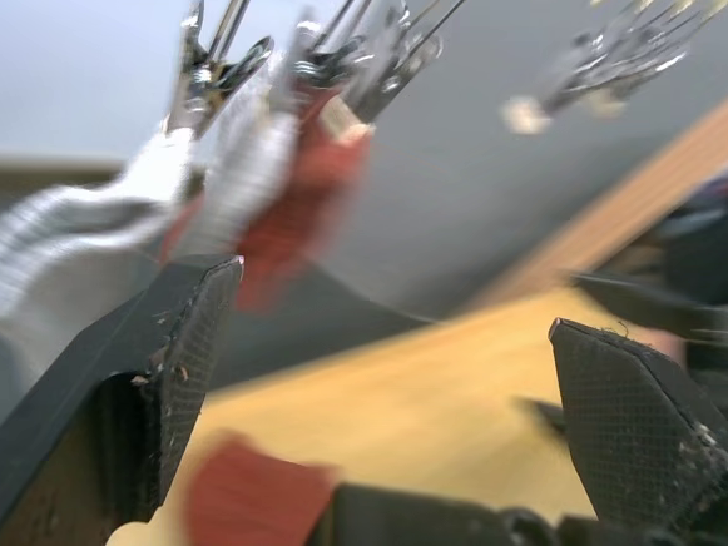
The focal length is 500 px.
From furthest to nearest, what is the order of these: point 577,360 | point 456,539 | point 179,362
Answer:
point 577,360 → point 179,362 → point 456,539

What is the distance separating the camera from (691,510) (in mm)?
63

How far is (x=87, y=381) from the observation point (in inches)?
2.26

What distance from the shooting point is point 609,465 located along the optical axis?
79mm

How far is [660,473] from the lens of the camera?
0.223 feet

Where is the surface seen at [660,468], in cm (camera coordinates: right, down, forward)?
(4.2, 2.8, 6.8)

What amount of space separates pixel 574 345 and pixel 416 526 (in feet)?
0.212

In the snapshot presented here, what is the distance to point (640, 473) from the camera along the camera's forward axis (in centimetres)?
7.2

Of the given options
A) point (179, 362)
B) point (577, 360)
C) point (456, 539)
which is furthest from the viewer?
point (577, 360)

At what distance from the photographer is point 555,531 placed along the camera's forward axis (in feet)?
0.163

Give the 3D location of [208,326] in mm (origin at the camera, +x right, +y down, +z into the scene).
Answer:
(-25, 9, 79)

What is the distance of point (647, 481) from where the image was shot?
0.070 meters

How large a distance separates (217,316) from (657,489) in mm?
73

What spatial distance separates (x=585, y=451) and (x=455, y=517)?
0.052 meters

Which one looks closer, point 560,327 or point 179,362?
point 179,362

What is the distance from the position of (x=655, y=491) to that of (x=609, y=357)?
0.023 m

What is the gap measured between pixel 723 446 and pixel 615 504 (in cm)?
2.2

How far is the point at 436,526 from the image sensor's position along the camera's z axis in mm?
45

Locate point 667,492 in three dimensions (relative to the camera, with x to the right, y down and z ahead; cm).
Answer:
(4.2, 3.1, 6.7)

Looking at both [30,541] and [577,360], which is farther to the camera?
[577,360]

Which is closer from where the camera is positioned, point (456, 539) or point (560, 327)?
point (456, 539)

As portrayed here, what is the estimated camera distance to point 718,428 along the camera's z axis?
6.5cm
